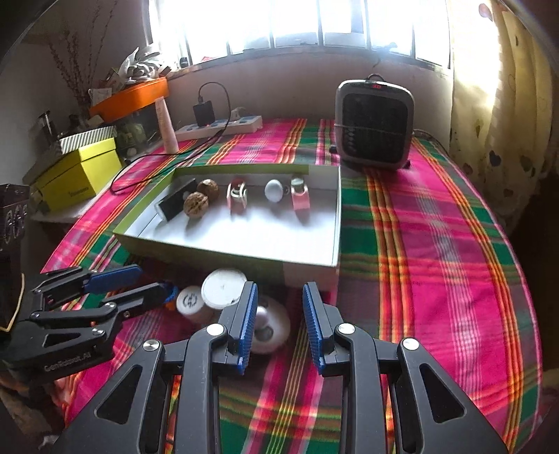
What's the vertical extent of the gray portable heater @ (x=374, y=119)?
It stands 12.8 centimeters high.
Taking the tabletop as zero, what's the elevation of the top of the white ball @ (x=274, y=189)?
Its top is 2.7 centimeters up.
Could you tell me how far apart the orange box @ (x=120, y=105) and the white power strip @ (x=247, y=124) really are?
About 40.4 centimeters apart.
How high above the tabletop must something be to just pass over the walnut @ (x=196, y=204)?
Its top is 3.0 centimeters up.
